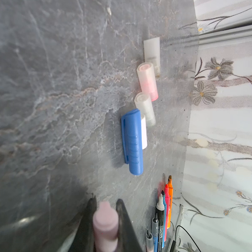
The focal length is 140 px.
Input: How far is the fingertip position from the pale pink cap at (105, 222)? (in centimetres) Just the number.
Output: 2.6
